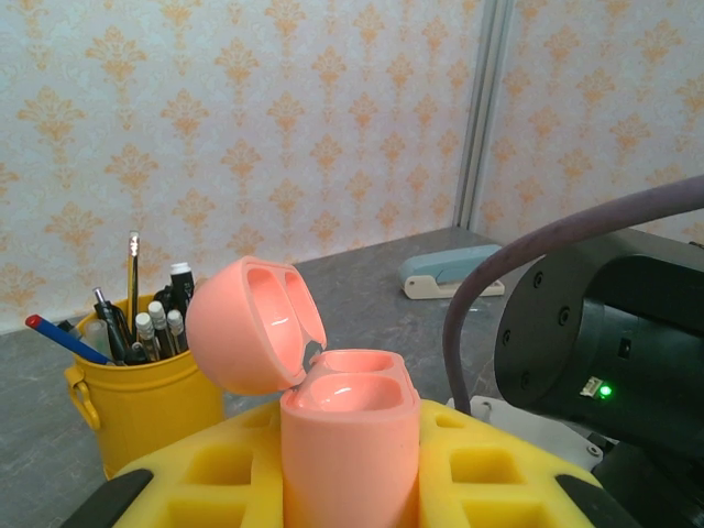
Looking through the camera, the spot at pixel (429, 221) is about 89 cm away.
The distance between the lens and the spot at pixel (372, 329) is 52 cm.
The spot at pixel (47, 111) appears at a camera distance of 46 cm.
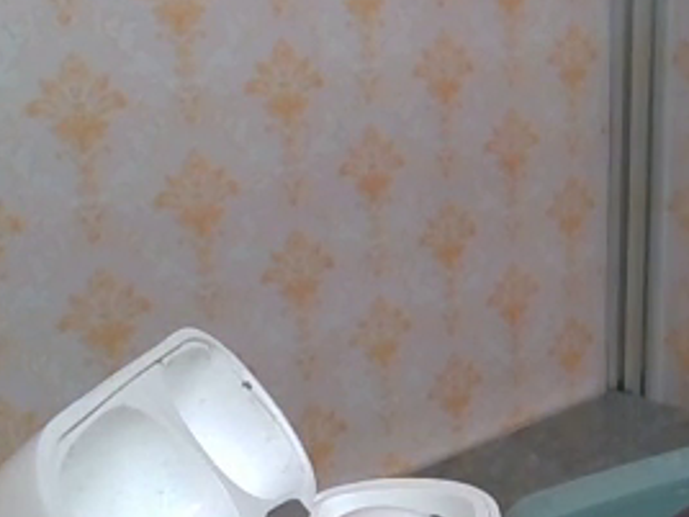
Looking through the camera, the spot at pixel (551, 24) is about 82 cm away.
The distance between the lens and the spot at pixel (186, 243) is 65 cm.
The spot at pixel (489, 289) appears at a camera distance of 82 cm.
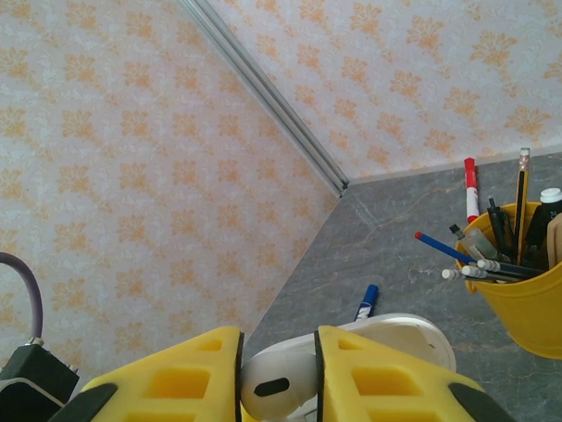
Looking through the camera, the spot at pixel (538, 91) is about 49 cm away.
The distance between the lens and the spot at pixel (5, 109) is 55 cm.
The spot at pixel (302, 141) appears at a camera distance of 84 cm.
